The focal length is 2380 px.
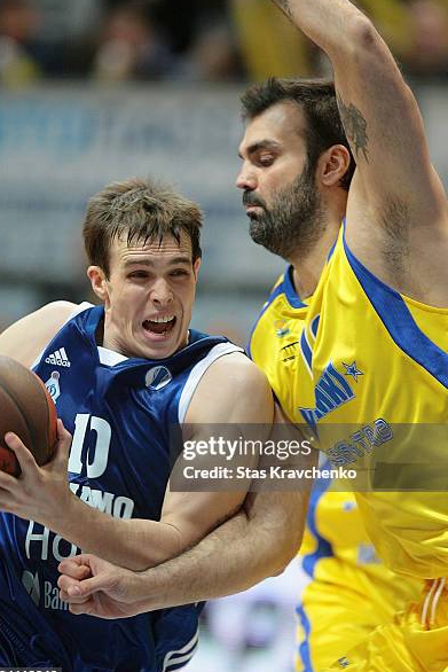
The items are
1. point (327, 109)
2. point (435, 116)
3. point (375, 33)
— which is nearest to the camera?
point (375, 33)

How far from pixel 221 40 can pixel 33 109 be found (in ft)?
5.93

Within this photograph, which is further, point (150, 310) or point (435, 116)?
point (435, 116)

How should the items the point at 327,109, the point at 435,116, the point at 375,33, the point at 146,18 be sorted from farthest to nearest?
the point at 146,18 → the point at 435,116 → the point at 327,109 → the point at 375,33

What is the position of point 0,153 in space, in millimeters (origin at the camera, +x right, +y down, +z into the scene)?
(-1968, -1610, 20940)

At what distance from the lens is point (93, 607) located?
6787 millimetres

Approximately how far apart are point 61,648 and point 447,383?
60.7 inches

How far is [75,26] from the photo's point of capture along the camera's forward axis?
76.6 ft

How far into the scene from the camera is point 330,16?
723cm

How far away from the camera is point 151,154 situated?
20284 millimetres

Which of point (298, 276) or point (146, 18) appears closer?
point (298, 276)

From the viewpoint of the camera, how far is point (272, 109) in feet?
29.7

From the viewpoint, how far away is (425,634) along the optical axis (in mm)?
8209

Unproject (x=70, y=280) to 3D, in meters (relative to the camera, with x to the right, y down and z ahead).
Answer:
(-1.32, -0.48, 20.36)

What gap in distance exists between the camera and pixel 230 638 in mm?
11716

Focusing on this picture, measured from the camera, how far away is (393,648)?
847 centimetres

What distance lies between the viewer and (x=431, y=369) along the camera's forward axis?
7.49 metres

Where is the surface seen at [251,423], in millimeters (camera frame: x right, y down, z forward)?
(91, 291, 7902)

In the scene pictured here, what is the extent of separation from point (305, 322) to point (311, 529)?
8.12ft

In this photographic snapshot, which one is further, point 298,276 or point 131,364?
point 298,276

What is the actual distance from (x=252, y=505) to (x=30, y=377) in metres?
1.39

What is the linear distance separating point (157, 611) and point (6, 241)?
13.1m

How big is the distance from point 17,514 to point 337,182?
269 cm
